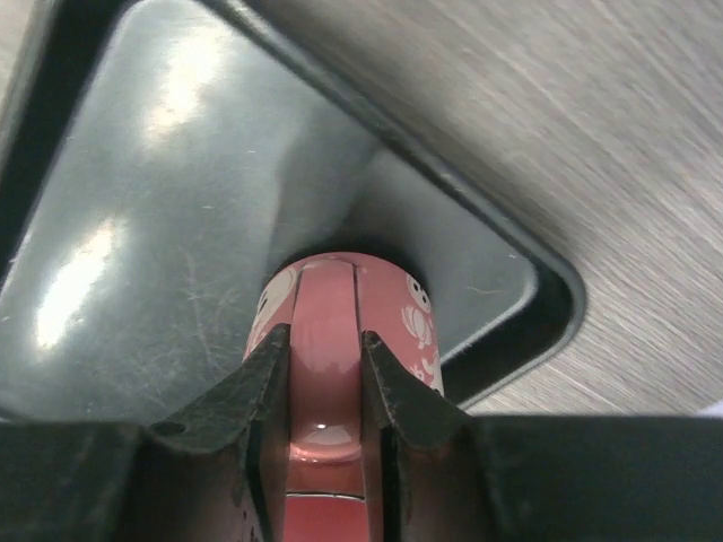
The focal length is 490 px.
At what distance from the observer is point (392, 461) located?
0.072m

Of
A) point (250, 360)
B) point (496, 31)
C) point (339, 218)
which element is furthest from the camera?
point (339, 218)

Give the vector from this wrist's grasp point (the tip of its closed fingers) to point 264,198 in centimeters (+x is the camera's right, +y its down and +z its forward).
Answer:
(-3.0, -5.1, 6.0)

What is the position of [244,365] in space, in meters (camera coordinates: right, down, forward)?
(-0.026, 0.021, 0.107)

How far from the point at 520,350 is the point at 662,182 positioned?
95mm

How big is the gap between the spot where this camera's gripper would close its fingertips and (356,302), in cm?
1.7

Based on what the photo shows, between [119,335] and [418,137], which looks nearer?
[418,137]

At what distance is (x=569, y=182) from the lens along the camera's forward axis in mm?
204

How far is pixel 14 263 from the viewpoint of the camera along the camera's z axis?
0.232m

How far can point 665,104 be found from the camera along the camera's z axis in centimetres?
18.3

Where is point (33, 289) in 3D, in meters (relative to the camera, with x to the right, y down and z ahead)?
(-0.170, 0.010, 0.242)

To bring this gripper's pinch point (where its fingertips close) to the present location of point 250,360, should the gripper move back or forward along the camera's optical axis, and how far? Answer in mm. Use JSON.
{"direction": "back", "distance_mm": 38}

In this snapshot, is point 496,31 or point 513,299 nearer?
point 496,31

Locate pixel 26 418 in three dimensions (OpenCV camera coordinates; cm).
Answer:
(-22.7, 10.0, 31.4)

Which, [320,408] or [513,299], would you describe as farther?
[513,299]

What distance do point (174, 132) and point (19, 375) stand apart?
204mm

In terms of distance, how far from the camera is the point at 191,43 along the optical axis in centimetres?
17.0

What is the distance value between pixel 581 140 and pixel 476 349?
0.116m

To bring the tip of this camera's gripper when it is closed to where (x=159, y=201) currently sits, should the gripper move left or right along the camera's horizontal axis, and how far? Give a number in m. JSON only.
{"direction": "left", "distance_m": 0.077}

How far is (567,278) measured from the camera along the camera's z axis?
0.205 meters

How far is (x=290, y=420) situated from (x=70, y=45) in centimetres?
14.2

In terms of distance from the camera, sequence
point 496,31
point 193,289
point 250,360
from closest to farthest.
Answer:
point 250,360 → point 496,31 → point 193,289

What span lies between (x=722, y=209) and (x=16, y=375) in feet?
1.250

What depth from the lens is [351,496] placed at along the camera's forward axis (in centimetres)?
13.2

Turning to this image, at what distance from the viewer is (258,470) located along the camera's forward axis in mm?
78

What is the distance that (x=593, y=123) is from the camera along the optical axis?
18.8 cm

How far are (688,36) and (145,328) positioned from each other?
268 mm
